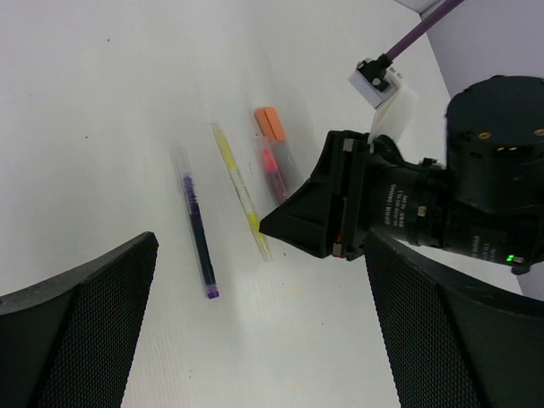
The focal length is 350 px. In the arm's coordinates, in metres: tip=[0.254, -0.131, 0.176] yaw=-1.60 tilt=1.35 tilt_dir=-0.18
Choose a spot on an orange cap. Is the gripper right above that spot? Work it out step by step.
Orange cap: pixel (268, 120)
Where the gripper would land: (140, 290)
Offset right in the picture ≈ 0.110 m
Offset up in the picture ≈ 0.194 m
Picture right, in the arm's axes = (cos(yaw), sin(yaw)) = (cos(-1.60), sin(-1.60)) = (-0.029, -1.000)
Picture up, in the arm's axes = (-sin(yaw), cos(yaw)) = (1.000, -0.029)
Move = offset right × picture right + offset up × picture up = 0.110 × (-0.029, -1.000) + 0.194 × (1.000, -0.029) = (0.191, -0.116) m
Target = tip + move = (0.254, -0.131) + (0.191, -0.116) = (0.445, -0.247) m
Distance to move = √(0.191² + (-0.116)²) = 0.223 m
Lined up (within 0.02 m)? 0.223 ≥ 0.02, so no
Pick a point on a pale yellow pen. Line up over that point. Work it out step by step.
Pale yellow pen: pixel (242, 192)
Where the gripper would land: (140, 290)
Offset right in the picture ≈ 0.089 m
Offset up in the picture ≈ 0.107 m
Picture right, in the arm's axes = (cos(yaw), sin(yaw)) = (cos(-1.60), sin(-1.60)) = (-0.029, -1.000)
Picture up, in the arm's axes = (-sin(yaw), cos(yaw)) = (1.000, -0.029)
Move = offset right × picture right + offset up × picture up = 0.089 × (-0.029, -1.000) + 0.107 × (1.000, -0.029) = (0.104, -0.092) m
Target = tip + move = (0.254, -0.131) + (0.104, -0.092) = (0.358, -0.223) m
Distance to move = √(0.104² + (-0.092)²) = 0.139 m
Lined up already (within 0.02 m)? 0.139 ≥ 0.02, so no
